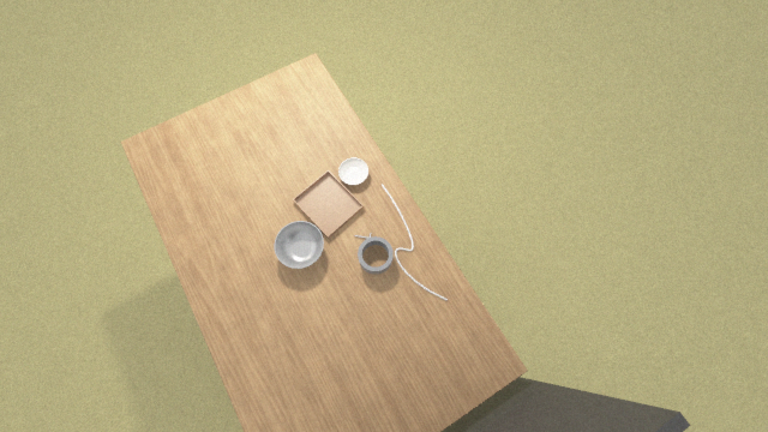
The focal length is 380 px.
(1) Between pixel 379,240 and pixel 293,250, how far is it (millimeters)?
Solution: 257 millimeters
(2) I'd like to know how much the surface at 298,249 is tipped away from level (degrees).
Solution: 1 deg
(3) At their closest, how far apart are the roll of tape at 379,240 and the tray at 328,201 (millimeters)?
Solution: 88 millimeters
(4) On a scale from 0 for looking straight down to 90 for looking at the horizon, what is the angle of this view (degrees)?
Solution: 19 deg
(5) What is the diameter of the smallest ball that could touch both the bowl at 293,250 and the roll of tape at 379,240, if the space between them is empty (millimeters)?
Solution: 98 millimeters
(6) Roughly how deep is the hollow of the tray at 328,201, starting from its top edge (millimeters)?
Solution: 16 millimeters
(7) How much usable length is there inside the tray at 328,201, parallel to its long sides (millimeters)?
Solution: 156 millimeters
